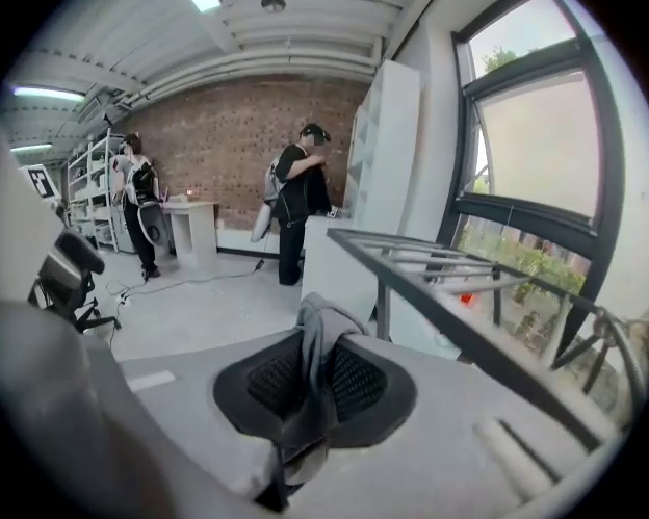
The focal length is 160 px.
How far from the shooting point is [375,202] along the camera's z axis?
0.89 m

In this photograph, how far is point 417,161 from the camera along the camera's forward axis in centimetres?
80.7

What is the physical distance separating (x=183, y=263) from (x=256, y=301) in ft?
3.90

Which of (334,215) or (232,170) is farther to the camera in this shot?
(232,170)

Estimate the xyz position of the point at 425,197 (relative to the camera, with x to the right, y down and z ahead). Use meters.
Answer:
(0.659, -0.399, 0.876)

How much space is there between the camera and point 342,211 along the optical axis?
54.13 inches

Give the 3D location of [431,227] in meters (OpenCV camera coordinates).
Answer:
(0.737, -0.218, 0.956)

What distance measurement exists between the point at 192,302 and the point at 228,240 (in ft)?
3.63

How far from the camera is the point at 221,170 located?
160.7cm

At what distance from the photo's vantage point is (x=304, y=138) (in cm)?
109.7

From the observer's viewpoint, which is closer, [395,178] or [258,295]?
[395,178]

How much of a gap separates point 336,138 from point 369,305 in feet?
6.05

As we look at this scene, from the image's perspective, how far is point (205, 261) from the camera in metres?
1.68

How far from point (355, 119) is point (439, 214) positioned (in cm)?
134.8

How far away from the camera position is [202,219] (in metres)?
1.52

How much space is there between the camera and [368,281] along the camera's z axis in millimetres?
1094

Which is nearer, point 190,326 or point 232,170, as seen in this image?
point 190,326

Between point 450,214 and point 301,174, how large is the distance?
112.3 centimetres

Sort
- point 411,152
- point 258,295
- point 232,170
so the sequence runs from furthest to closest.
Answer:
point 232,170
point 258,295
point 411,152

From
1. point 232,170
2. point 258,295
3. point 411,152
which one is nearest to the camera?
point 411,152

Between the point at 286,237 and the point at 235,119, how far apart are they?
1712 mm

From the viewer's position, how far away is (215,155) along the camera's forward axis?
152.0cm

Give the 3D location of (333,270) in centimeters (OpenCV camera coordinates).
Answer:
(6.0, 7.8, 105.9)
